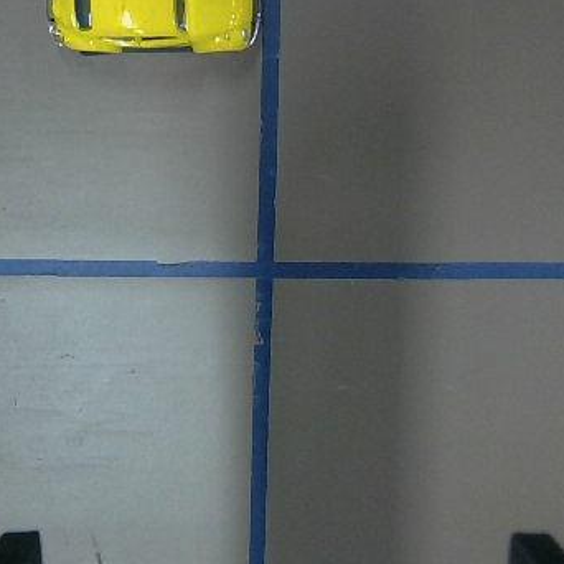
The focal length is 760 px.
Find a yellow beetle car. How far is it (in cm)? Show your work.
Pixel: (109, 5)
Edges: (46, 7), (259, 4)
Size in pixels = √((259 − 46)² + (7 − 4)²) = 213 px
Physical size ≈ 11.2 cm
Depth = focal length × physical size / size in pixels = 760 × 11.2 / 213 = 40.0 cm
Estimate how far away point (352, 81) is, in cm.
42.7
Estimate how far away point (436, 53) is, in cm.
42.3
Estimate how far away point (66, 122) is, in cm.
43.3
